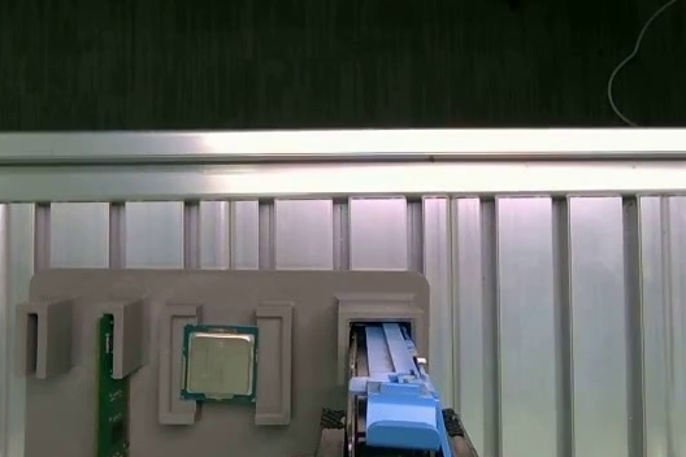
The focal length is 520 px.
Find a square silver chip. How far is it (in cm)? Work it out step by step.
Location: (221, 362)
Edge pixels: (218, 401), (220, 325)
Size in pixels = sqrt((220 - 218)^2 + (401 - 325)^2) = 76 px
Actual size ≈ 3.6 cm
Distance = focal length * actual size / size in pixels = 520 * 3.6 / 76 = 24.6 cm
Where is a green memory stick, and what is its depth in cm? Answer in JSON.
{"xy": [109, 438], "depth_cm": 24.3}
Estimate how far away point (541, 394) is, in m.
0.275
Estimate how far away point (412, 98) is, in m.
1.112
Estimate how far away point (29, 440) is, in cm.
26.0
